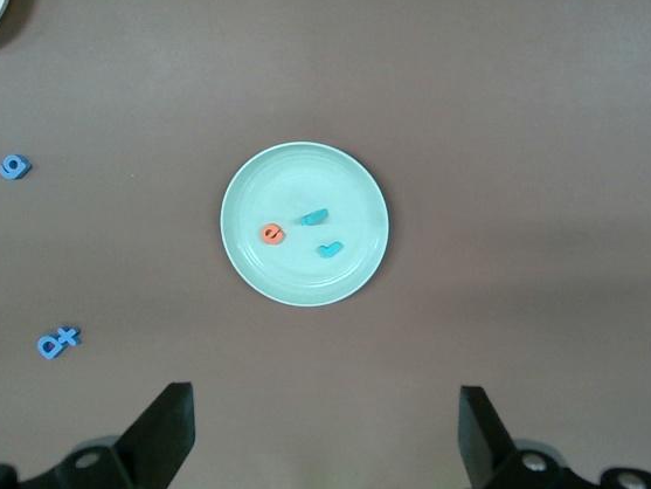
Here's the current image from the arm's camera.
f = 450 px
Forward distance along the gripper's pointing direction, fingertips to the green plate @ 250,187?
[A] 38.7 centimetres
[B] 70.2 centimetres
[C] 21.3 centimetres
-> A
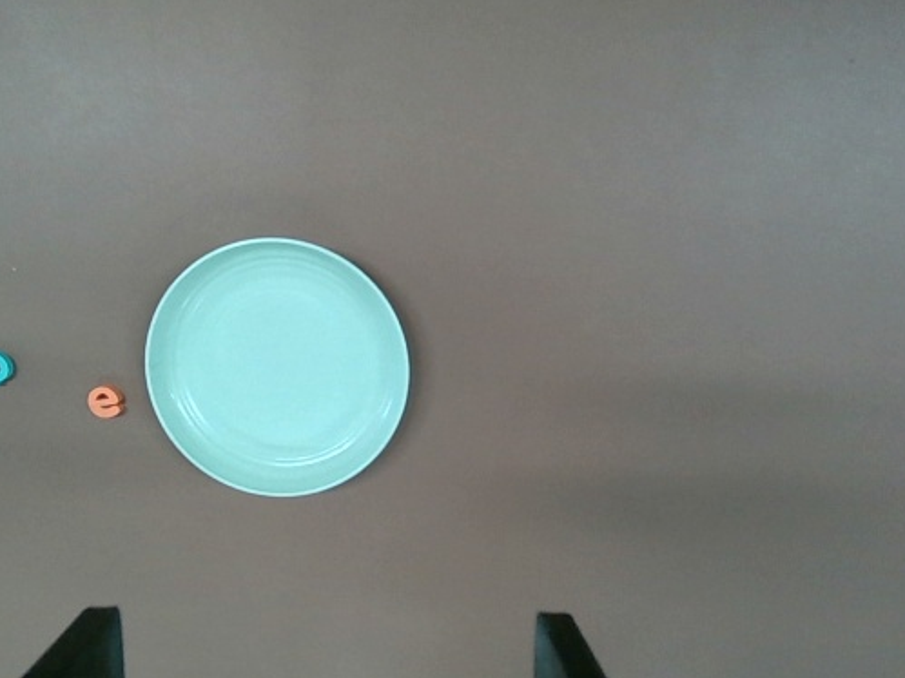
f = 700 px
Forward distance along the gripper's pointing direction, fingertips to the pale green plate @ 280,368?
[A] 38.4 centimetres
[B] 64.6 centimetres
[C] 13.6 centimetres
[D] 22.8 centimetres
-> A
